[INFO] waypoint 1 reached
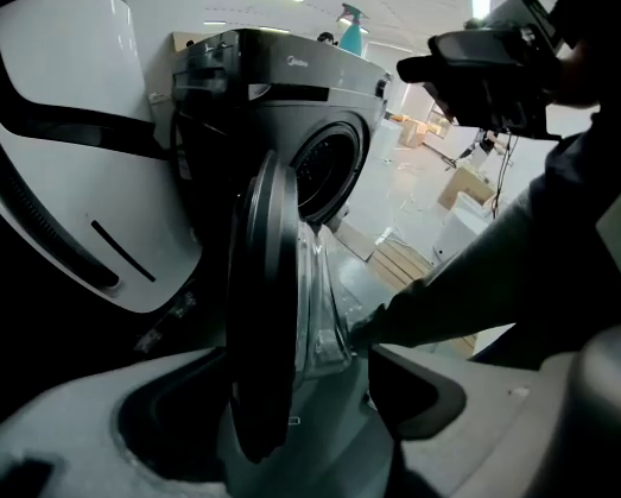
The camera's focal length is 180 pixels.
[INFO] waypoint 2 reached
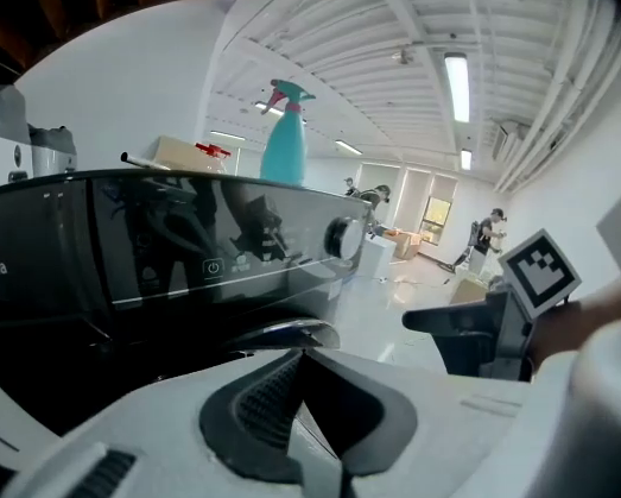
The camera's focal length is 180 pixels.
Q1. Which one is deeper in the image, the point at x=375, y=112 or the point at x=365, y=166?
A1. the point at x=365, y=166

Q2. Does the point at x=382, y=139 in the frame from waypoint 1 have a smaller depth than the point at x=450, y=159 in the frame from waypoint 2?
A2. yes

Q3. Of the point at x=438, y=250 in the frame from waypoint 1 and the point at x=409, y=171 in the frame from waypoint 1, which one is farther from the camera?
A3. the point at x=409, y=171 in the frame from waypoint 1

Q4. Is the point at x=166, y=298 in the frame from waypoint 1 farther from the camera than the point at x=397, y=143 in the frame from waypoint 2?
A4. no

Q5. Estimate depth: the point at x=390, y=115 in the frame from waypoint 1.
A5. 3.74 m

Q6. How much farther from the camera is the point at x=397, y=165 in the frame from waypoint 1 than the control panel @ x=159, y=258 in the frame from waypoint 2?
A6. 2.75 m

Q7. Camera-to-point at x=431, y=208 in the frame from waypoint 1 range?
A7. 2.19 m

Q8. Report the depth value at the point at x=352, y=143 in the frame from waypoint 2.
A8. 4.87 m

